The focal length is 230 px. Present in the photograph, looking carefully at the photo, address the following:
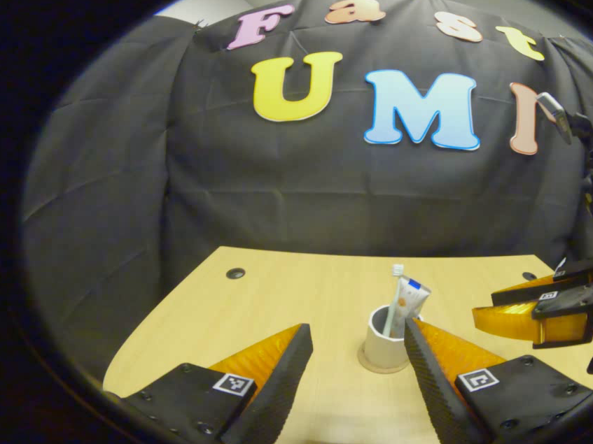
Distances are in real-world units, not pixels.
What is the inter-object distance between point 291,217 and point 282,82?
0.65 metres

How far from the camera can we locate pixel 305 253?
3.013 ft

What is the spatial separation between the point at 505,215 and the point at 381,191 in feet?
1.75

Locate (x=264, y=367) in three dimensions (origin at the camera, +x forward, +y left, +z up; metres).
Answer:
(0.088, 0.021, -0.079)

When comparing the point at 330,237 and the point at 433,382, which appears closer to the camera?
the point at 433,382

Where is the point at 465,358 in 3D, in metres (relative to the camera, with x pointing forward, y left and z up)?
(0.066, -0.076, -0.077)

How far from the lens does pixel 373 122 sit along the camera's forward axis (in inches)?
27.41

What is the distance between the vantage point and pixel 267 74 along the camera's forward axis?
0.77 metres

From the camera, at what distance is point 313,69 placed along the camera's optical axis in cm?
70.5

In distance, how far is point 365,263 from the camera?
72.6 cm

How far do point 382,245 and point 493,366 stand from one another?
802mm

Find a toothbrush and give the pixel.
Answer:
[397,272]

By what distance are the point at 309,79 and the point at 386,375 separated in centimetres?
107.0

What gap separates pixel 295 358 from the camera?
0.10 m

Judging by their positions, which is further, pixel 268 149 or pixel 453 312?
pixel 268 149

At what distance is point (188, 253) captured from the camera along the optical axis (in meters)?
1.12

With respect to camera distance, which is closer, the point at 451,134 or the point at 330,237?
the point at 451,134

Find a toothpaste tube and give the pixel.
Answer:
(411, 298)

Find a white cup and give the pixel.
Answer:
(382, 339)

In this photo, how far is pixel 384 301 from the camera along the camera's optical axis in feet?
1.71

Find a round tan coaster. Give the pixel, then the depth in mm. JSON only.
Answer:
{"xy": [370, 366], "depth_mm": 328}
